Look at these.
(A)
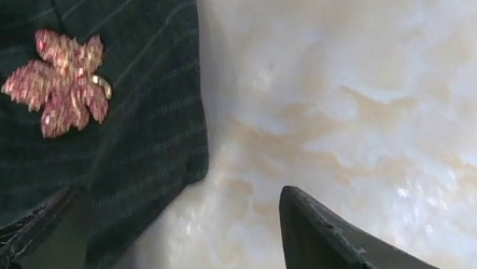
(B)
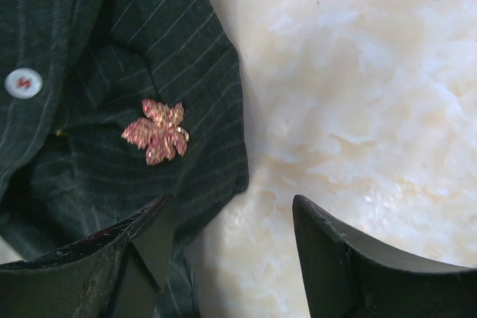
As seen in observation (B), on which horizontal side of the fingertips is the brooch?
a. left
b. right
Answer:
a.
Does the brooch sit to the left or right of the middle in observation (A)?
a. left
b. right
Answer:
a.
